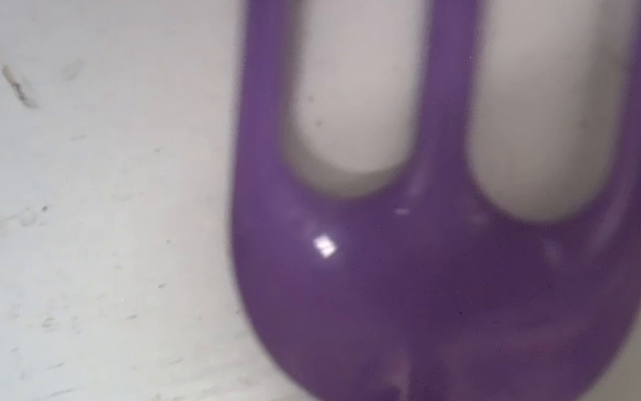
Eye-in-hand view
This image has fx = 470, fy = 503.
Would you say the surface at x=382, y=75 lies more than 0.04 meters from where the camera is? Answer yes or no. Yes
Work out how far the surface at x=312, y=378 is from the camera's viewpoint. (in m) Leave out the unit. 0.087
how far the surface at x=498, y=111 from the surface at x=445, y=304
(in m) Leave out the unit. 0.032
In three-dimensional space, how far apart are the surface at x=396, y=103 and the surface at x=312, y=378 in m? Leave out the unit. 0.049
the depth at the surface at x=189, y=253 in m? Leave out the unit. 0.090
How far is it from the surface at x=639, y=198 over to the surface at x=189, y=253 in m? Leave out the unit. 0.079
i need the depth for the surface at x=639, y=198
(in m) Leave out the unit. 0.075
